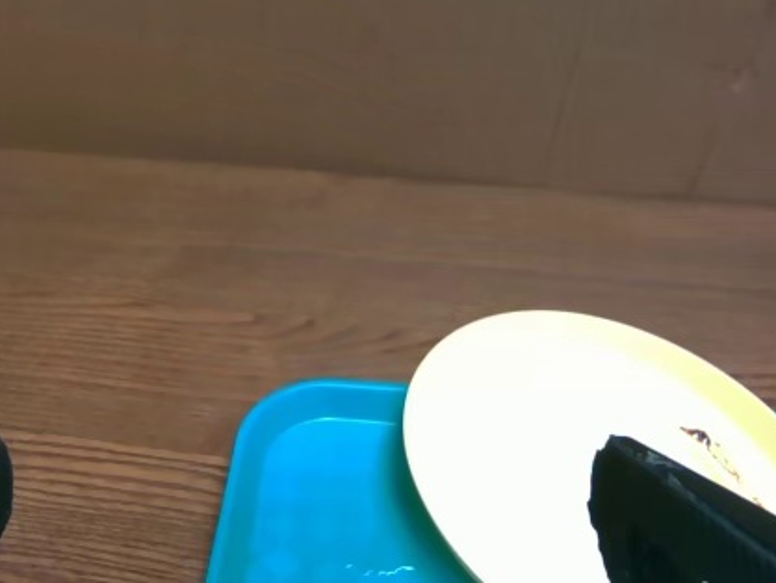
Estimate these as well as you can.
the white plate located at x=541, y=381 offset left or right:
133 millimetres right
side offset the tray located at x=325, y=520:
11 millimetres right
tool-frame up/down offset to the tray located at x=325, y=520:
158 millimetres down
